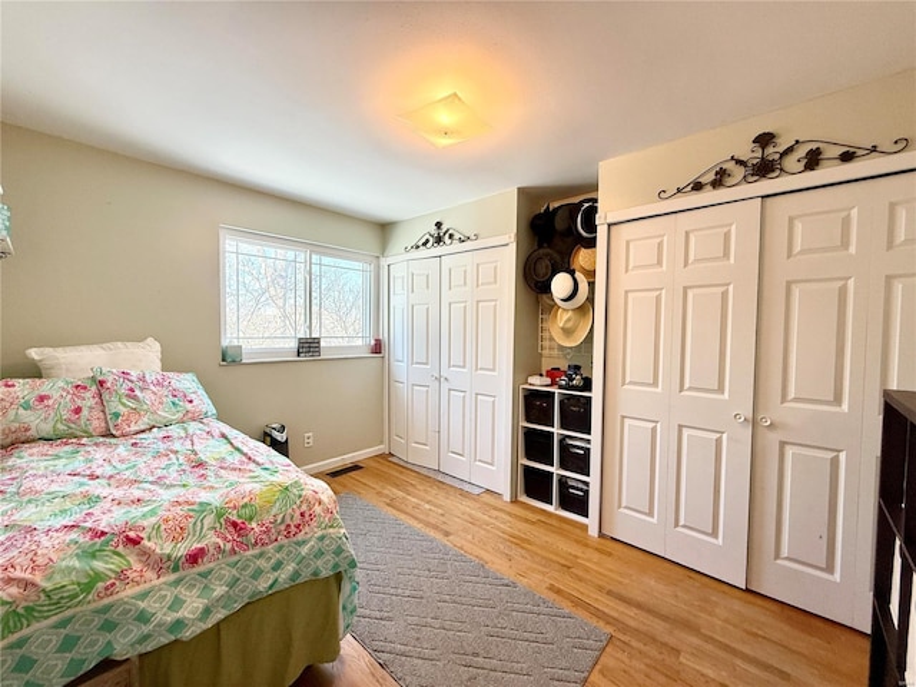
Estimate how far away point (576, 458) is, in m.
2.64
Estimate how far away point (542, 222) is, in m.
2.91
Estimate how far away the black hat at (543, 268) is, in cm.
285.9
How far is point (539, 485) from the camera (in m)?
2.87
